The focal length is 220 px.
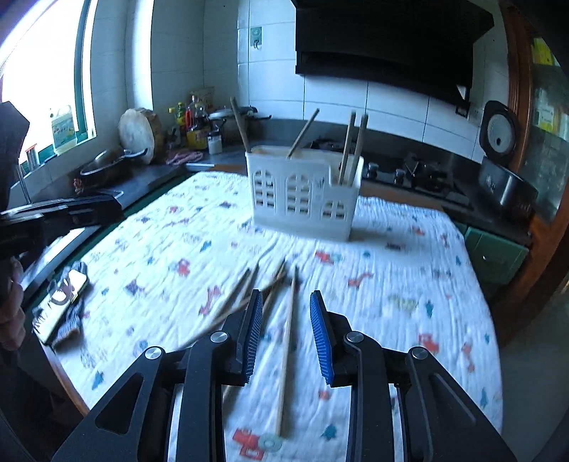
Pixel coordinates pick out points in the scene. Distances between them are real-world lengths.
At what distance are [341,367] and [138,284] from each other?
33.9 centimetres

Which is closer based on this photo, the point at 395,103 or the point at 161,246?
the point at 161,246

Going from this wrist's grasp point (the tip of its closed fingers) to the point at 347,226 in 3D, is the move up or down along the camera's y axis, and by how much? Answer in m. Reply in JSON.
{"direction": "up", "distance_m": 0.064}

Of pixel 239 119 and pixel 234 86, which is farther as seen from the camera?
pixel 234 86

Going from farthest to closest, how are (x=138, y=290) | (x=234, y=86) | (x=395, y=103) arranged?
(x=234, y=86) → (x=395, y=103) → (x=138, y=290)

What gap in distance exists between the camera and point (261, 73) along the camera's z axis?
3.100 feet

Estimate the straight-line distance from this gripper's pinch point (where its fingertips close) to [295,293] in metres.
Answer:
0.166

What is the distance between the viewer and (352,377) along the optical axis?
0.063 m

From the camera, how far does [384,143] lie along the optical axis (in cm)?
95.8

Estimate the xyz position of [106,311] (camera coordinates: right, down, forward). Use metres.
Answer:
(-0.272, 0.107, 0.242)

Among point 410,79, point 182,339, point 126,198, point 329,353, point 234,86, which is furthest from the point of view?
point 234,86

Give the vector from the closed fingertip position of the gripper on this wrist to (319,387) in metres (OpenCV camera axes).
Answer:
(0.036, 0.114, 0.060)

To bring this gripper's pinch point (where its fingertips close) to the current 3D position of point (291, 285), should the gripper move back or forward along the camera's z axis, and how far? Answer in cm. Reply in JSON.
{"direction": "forward", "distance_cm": 17.3}

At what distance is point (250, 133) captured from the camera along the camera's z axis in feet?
3.807

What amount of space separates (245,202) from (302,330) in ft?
1.113

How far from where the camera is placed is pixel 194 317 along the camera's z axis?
0.841 feet

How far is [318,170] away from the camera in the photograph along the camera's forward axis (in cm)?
31.5

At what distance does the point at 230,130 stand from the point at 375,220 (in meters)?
0.904

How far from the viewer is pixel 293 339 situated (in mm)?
236

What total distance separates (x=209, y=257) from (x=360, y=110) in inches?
40.99

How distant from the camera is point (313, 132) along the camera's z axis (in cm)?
105.7

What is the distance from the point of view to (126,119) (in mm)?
719

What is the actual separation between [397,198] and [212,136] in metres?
0.790

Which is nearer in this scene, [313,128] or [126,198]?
[126,198]

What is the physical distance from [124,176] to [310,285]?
38.24 inches

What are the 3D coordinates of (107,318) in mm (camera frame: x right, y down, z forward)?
(-261, 114, 232)

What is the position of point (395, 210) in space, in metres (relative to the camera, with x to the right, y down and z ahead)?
(0.275, -0.078, 0.486)
